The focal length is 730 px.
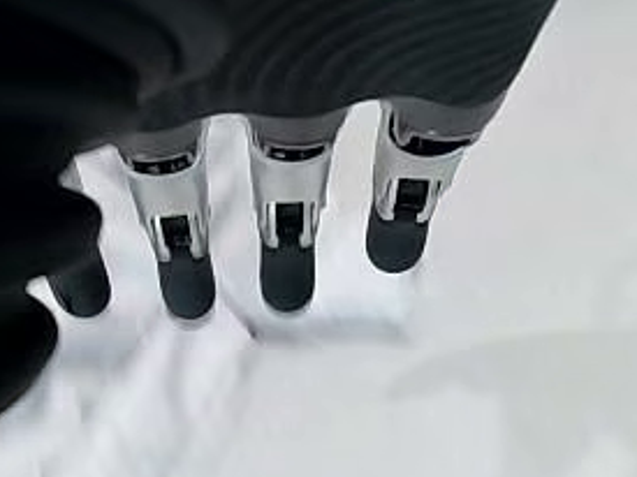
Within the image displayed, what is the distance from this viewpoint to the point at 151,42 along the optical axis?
0.233 ft

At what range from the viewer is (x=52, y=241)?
0.064m

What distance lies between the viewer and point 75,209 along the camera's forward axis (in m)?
0.068

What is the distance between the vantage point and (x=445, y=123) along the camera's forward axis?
4.66 inches

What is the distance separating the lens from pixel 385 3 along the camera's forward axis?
0.085 metres

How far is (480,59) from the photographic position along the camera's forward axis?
97 mm

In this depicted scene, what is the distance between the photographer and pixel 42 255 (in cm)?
6.4

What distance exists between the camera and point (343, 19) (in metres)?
0.086

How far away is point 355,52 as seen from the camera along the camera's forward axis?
9.1 centimetres
